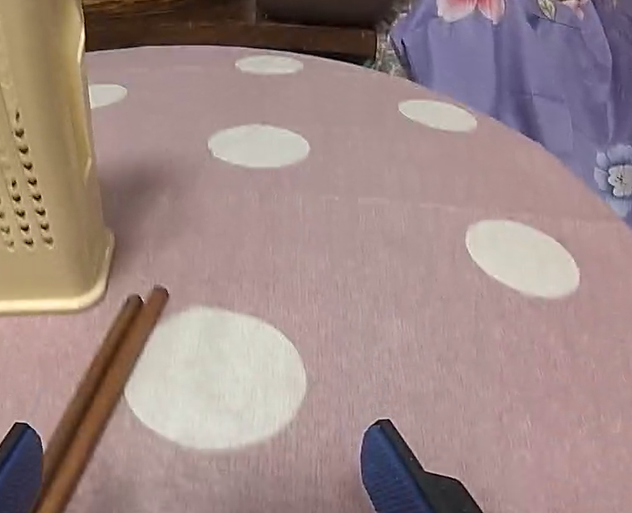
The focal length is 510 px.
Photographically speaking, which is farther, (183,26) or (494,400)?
(183,26)

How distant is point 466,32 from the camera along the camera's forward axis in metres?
0.66

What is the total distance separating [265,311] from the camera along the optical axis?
222 millimetres

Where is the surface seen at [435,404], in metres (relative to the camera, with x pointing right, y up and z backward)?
(0.048, -0.056, -0.190)

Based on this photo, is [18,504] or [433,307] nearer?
[18,504]

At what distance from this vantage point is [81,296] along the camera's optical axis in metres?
0.21

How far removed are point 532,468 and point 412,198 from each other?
0.18 m

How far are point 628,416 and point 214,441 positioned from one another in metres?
0.18

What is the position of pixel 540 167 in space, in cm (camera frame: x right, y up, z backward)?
(18.1, 7.1, -37.5)

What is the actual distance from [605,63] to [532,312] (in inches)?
29.23

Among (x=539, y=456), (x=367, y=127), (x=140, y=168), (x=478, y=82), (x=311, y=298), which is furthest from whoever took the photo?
(x=478, y=82)

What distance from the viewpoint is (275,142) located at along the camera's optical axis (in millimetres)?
356

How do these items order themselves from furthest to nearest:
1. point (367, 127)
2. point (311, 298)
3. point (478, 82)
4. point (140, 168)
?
point (478, 82) > point (367, 127) > point (140, 168) > point (311, 298)

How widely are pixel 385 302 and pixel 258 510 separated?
0.378ft

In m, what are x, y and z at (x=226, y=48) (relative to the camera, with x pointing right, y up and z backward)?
(-0.094, 0.242, -0.552)

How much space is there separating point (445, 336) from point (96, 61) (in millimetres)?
491

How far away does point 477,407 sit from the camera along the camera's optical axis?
0.19 meters

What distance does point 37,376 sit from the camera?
17.8 centimetres

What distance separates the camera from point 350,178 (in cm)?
32.4

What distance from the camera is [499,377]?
8.03 inches

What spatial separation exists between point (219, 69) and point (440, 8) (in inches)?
15.21

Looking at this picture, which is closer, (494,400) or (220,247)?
(494,400)

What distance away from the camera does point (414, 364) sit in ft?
0.67
